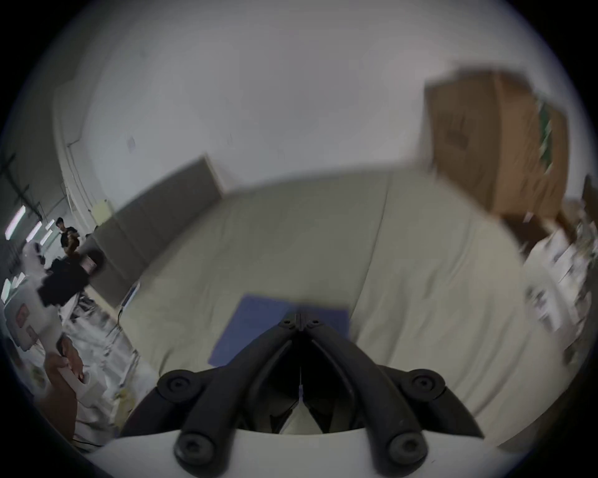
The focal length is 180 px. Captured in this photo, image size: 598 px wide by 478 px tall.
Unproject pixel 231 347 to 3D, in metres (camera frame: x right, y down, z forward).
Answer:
(-0.132, 0.212, 0.290)

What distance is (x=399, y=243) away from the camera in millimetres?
373

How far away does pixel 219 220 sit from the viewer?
2.607ft

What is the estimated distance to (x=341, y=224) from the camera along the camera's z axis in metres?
0.491

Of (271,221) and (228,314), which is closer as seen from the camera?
(228,314)

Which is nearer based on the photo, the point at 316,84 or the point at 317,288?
the point at 317,288

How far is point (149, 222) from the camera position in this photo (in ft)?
2.459

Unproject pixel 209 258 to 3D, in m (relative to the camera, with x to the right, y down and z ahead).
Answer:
(-0.310, 0.068, 0.561)

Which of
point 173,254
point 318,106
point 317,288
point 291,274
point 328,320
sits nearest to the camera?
point 328,320

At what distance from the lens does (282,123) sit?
916mm

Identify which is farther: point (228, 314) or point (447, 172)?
point (447, 172)

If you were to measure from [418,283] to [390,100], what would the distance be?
36.81 inches

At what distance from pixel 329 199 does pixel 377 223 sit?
0.759 feet

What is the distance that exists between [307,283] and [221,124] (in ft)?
4.012

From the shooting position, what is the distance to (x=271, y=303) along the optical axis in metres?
0.354

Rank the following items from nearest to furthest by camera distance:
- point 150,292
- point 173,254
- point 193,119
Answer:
point 150,292
point 173,254
point 193,119

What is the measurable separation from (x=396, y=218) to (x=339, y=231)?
0.168 metres

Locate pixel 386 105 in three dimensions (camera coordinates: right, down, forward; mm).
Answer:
(465, -710, 687)

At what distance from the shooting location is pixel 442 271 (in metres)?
0.277

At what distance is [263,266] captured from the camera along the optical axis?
45.0 centimetres

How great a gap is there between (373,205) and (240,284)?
0.455 meters

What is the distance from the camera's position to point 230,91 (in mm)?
814

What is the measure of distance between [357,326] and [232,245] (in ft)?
1.536
